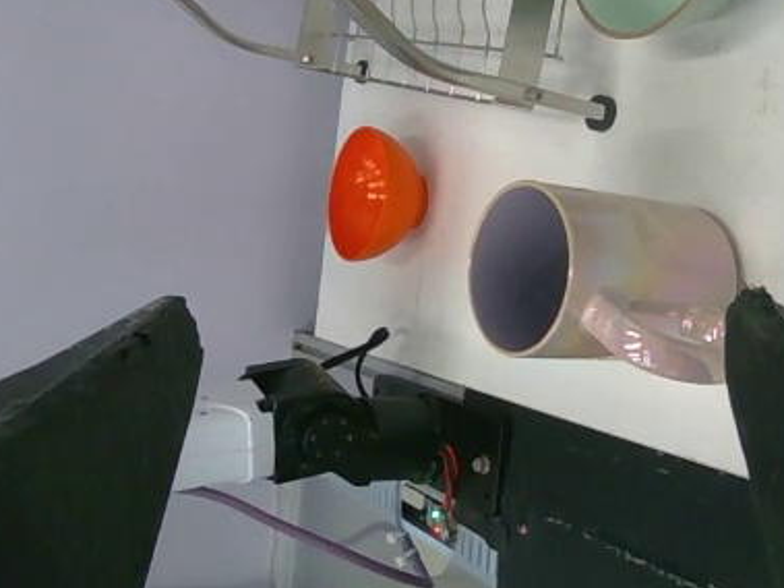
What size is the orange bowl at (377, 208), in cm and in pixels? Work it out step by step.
Real size ~ 10.1 cm
Edge pixels: (378, 131), (378, 253)
Size in the image = 253 - 131 = 122 px
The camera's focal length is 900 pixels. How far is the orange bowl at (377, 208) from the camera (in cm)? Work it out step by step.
Distance from the camera = focal length * real size / size in the image = 900 * 10.1 / 122 = 74.5 cm
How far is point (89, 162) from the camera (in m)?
0.86
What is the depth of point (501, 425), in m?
0.62
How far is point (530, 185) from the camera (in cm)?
43.5
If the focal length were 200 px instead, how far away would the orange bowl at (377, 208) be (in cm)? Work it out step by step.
Distance from the camera = focal length * real size / size in the image = 200 * 10.1 / 122 = 16.6 cm
